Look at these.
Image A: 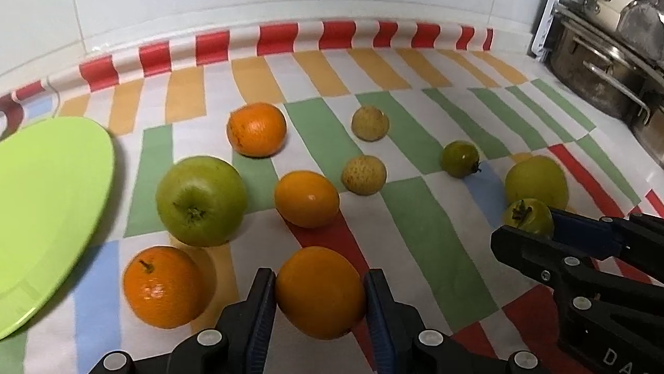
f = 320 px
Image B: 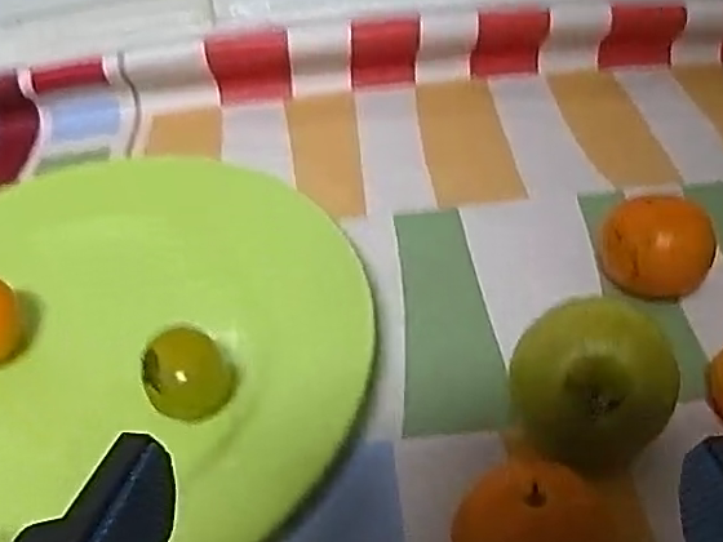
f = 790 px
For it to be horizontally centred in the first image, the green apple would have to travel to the right.
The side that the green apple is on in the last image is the right.
